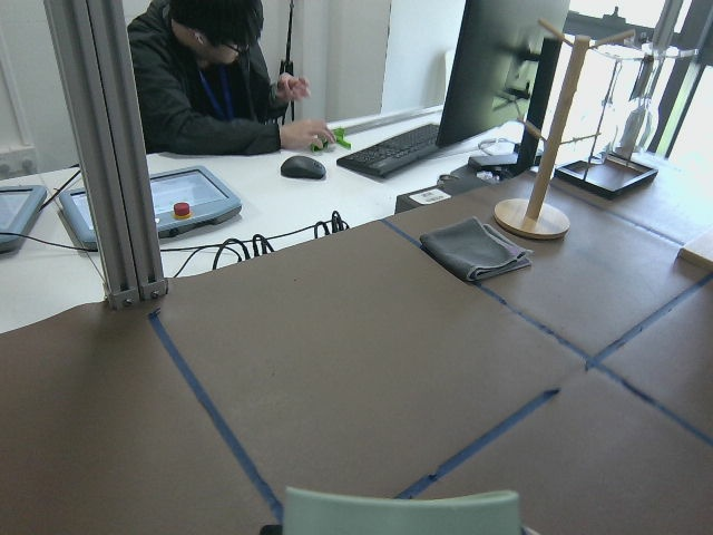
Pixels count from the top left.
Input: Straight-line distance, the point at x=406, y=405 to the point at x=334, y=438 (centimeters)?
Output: 8.5 cm.
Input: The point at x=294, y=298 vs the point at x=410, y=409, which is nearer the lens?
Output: The point at x=410, y=409.
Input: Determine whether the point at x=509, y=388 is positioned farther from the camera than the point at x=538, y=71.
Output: No.
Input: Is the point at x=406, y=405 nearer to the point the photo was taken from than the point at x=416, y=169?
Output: Yes.
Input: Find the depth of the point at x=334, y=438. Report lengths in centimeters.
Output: 48.6 cm.
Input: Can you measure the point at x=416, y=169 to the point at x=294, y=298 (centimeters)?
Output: 75.0 cm.
